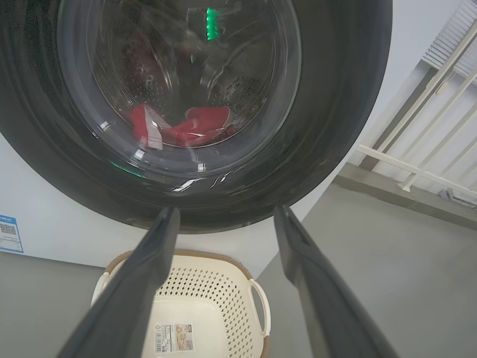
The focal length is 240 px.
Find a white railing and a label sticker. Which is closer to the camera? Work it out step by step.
White railing: at (467, 182), depth: about 138.9 cm
Label sticker: at (174, 334), depth: about 47.7 cm
Comparison: 47.7 < 138.9
Answer: label sticker
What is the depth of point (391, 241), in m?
1.06
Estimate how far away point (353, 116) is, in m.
0.31
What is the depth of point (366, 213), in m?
1.19
